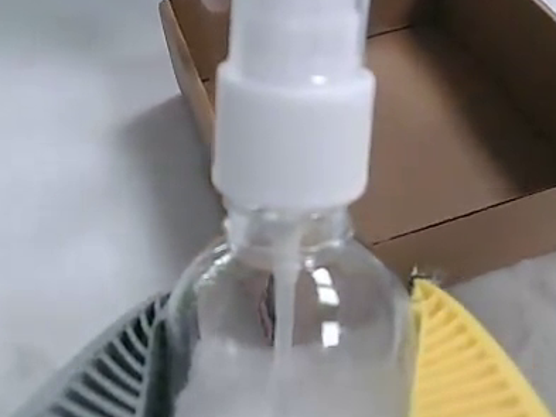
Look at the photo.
> What is the direct line distance between the point at column 304, row 308 and the box at column 473, row 119? Use a full sentence.
The direct distance between the point at column 304, row 308 and the box at column 473, row 119 works out to 0.263m.
> Looking at this photo, what's the depth of the point at column 198, row 27? Use a full sentence.
The estimated depth of the point at column 198, row 27 from the camera is 0.335m.
> Distance of the point at column 82, row 21 from the lens? Use a full sentence.
The camera sees the point at column 82, row 21 at a depth of 0.380m.
> How far does the box at column 473, row 119 lie from the point of view of this shot? Use a full sentence.
The distance between the camera and the box at column 473, row 119 comes out to 0.335m.
